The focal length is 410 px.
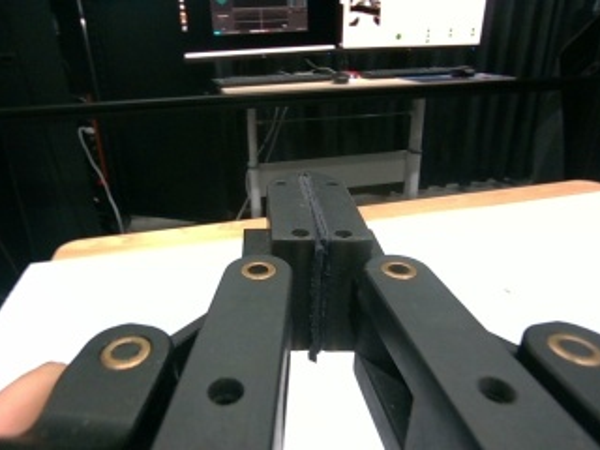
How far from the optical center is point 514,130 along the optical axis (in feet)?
8.029

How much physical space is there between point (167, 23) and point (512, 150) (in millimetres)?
2047

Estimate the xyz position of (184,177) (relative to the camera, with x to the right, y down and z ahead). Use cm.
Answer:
(-60.2, -24.8, 208.5)

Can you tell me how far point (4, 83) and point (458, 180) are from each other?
90.45 inches

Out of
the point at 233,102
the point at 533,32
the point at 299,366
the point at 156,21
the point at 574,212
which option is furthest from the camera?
the point at 533,32

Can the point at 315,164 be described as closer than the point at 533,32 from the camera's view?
Yes

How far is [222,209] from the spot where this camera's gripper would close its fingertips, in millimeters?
2073

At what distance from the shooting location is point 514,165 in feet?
8.287

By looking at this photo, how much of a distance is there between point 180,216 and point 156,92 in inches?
25.26

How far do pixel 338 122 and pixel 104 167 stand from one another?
1255mm

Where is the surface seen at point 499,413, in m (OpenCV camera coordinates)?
(0.024, 0.022, 0.050)

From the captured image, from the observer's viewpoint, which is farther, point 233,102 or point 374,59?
point 374,59

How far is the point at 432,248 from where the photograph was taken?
433mm

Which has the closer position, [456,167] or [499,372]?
[499,372]

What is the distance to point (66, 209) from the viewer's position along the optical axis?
4.711 ft

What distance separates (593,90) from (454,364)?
155.8cm

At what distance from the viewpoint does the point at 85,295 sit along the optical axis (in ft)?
1.149

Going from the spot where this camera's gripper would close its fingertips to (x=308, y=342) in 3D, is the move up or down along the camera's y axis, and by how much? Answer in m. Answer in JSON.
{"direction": "down", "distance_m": 0.025}

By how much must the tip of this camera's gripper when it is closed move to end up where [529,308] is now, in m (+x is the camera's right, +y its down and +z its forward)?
(0.157, 0.056, 0.181)

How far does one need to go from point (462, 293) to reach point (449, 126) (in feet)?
7.502

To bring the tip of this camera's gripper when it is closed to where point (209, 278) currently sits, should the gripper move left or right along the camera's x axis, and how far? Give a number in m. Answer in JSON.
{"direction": "left", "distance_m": 0.088}

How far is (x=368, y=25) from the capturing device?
5.682 ft

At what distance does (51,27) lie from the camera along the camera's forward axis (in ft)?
4.151

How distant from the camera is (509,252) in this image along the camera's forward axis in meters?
0.425

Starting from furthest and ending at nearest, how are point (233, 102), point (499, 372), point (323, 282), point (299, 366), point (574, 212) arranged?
point (233, 102), point (574, 212), point (299, 366), point (323, 282), point (499, 372)

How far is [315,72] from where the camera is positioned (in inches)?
69.48

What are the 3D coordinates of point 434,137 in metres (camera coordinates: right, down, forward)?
(0.768, -0.503, 2.398)
